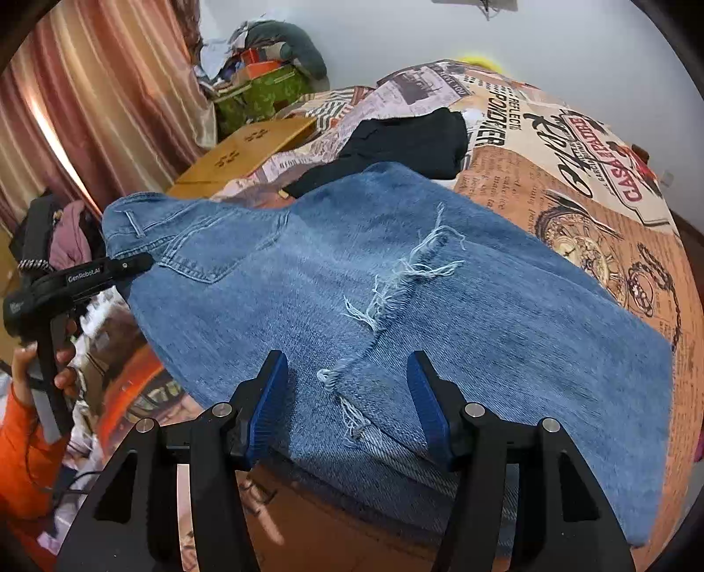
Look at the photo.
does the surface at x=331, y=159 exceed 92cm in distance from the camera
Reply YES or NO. NO
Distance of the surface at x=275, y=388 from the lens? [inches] 3.8in
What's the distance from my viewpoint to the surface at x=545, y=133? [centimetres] 32.2cm
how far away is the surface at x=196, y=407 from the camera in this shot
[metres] 0.132m
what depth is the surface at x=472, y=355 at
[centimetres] 11.3cm
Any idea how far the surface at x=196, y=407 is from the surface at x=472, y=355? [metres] 0.151m
